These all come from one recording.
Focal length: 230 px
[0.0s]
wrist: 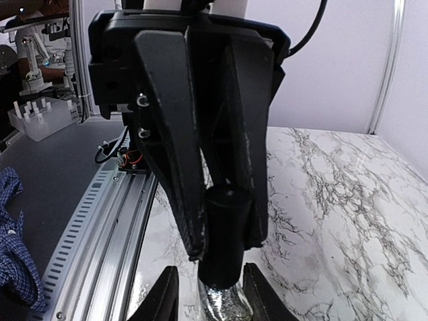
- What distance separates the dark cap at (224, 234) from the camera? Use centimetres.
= 6.6
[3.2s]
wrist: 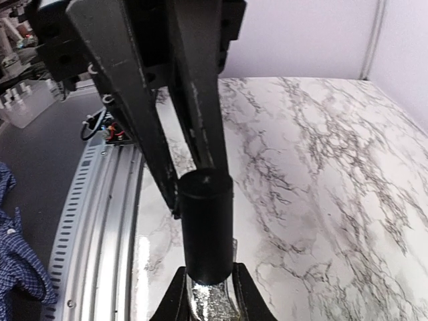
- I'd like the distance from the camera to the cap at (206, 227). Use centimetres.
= 6.1
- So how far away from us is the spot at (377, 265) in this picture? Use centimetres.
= 23.3
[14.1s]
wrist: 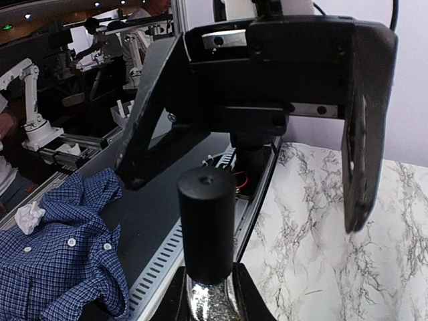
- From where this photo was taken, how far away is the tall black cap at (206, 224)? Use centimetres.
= 5.8
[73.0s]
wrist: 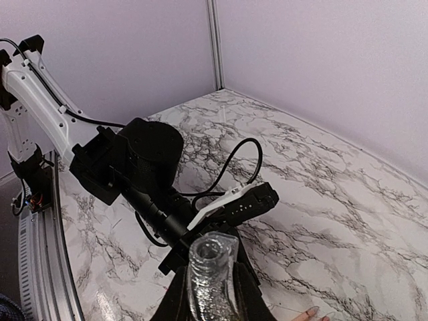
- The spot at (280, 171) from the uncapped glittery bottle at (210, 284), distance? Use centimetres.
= 45.7
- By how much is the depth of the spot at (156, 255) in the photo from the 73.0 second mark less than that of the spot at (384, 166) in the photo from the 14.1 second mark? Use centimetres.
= 11.5
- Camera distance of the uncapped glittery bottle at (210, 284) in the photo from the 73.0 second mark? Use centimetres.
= 7.2
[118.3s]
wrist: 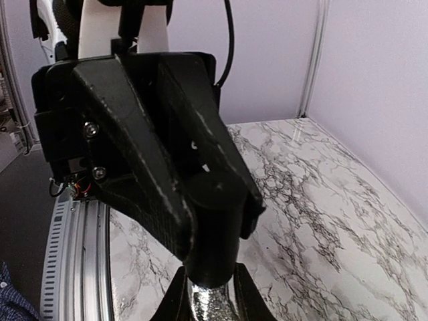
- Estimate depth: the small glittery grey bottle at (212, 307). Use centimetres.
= 6.3
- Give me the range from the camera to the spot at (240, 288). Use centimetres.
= 6.8
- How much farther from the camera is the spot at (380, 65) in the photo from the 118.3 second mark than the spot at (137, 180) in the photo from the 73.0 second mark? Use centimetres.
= 27.0
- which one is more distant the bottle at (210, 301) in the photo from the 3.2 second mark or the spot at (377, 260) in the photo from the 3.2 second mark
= spot at (377, 260) in the photo from the 3.2 second mark
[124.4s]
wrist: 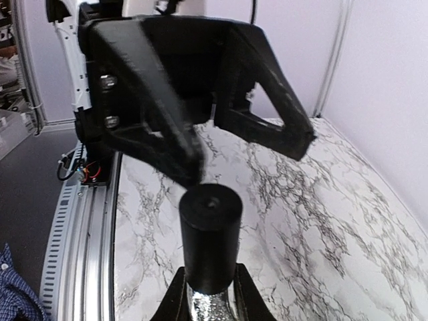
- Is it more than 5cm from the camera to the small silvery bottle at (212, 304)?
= Yes
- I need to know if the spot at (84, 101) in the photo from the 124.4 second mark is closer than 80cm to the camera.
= Yes
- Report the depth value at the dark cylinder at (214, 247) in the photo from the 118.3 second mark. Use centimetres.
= 5.6
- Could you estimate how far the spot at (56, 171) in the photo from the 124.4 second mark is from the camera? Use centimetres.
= 48.3
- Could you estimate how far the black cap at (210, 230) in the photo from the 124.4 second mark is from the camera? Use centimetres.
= 5.3
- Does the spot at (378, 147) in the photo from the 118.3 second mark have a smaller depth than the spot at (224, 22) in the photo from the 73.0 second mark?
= Yes
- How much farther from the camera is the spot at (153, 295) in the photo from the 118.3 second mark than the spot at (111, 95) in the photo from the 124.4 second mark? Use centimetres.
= 20.7
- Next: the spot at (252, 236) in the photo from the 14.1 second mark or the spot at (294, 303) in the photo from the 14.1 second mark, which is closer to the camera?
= spot at (294, 303) in the photo from the 14.1 second mark
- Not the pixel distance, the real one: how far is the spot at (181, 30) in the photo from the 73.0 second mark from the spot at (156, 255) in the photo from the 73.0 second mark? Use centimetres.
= 78.9
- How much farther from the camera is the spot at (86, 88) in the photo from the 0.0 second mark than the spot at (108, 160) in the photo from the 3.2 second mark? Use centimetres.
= 24.4
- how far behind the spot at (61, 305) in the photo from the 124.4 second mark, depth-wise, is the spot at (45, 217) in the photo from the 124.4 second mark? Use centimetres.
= 12.2
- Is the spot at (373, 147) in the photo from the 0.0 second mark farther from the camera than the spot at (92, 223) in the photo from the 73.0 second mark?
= Yes
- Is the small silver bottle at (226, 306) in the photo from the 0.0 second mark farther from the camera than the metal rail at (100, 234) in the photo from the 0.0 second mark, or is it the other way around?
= metal rail
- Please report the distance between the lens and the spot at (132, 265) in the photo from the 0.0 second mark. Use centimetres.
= 27.3
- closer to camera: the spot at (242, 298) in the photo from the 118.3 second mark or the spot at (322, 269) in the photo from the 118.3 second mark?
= spot at (242, 298) in the photo from the 118.3 second mark
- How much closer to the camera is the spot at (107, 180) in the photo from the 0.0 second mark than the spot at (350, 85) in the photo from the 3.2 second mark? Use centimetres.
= 17.7
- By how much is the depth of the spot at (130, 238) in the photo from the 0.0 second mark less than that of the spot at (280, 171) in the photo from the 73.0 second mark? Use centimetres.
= 18.9
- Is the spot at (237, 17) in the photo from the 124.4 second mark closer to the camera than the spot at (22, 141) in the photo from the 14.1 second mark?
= Yes
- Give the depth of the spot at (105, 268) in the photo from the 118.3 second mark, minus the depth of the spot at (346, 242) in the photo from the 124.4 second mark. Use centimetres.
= -5.1
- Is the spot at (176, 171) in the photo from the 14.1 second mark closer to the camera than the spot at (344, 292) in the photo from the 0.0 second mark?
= No
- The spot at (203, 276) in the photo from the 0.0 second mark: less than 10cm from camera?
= Yes
